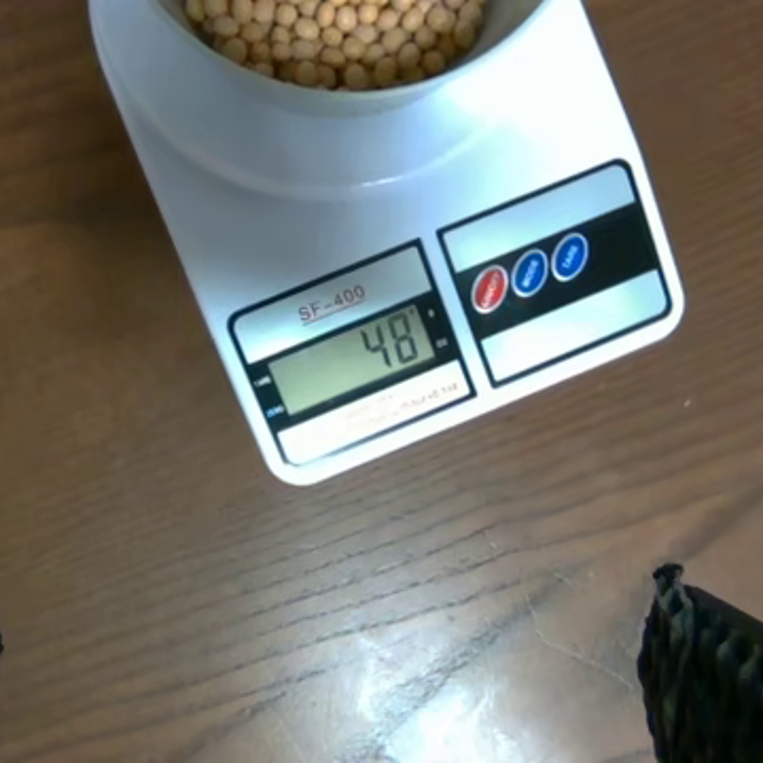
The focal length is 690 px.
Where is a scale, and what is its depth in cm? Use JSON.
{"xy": [422, 242], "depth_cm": 22.2}
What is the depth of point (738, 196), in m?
0.246
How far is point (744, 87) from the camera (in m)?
0.246
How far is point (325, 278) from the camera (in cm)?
22.0
